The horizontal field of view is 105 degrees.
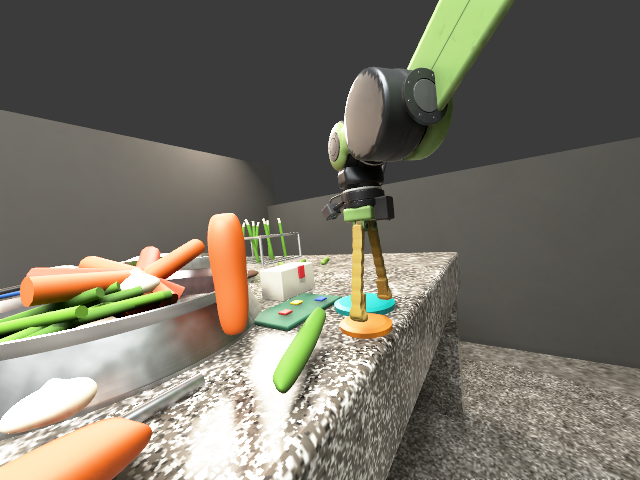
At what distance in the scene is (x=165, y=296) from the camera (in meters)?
0.554

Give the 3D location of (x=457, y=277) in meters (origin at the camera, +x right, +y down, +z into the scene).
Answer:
(0.621, 0.169, 1.119)

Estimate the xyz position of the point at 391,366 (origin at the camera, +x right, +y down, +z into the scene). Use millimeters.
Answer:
(108, 192, 376)

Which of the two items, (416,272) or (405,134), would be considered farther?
(416,272)

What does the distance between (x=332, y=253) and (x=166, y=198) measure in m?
1.547

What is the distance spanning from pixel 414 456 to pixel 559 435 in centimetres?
63.4

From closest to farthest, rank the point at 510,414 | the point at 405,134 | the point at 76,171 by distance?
the point at 405,134 → the point at 510,414 → the point at 76,171

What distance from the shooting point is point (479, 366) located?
5.203 ft

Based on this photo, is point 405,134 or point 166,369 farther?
point 166,369

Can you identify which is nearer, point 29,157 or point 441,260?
point 441,260

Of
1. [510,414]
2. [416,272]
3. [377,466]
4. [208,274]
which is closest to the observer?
[377,466]

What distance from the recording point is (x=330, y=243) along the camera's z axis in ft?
8.253

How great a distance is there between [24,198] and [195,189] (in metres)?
1.029

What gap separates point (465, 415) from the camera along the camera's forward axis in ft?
3.973

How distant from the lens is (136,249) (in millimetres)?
1854

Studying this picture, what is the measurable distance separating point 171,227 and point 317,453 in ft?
7.361

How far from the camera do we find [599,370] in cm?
143.8

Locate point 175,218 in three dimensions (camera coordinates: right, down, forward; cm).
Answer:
(-122.2, -18.2, 209.6)

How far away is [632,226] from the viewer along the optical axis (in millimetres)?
1383

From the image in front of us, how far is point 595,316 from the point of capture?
1.498 meters

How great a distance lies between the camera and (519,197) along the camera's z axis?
5.400 feet

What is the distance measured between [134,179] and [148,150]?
269mm

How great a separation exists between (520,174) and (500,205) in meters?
0.222
